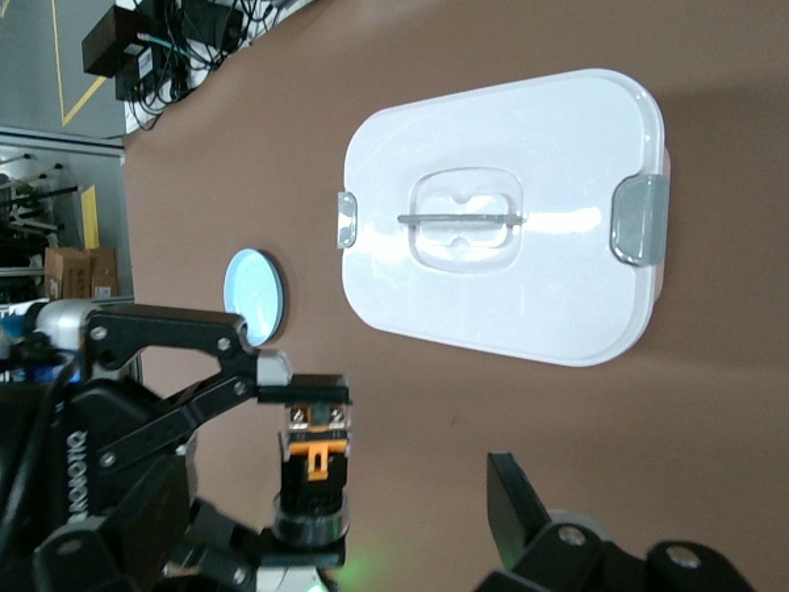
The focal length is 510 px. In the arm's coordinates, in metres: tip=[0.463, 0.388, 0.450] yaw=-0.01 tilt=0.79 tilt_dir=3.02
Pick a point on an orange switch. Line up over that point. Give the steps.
Orange switch: pixel (313, 458)
Spot straight below the gripper: (691, 324)
Error right in the picture ≈ -0.057 m
Error up in the picture ≈ -0.024 m
Picture right, in the arm's axes = (cos(yaw), sin(yaw)) = (cos(-0.01), sin(-0.01)) = (1.000, -0.010)
Picture up, in the arm's axes = (-sin(yaw), cos(yaw)) = (0.010, 1.000)
Move = error right × picture right + error up × picture up = -0.057 × (1.000, -0.010) + (-0.024) × (0.010, 1.000) = (-0.057, -0.023) m
Goal = tip + move = (0.463, 0.388) + (-0.057, -0.023) = (0.406, 0.365) m
Distance to move = √((-0.057)² + (-0.023)²) = 0.061 m
Lined up to begin with (within 0.02 m)? 0.061 ≥ 0.02, so no
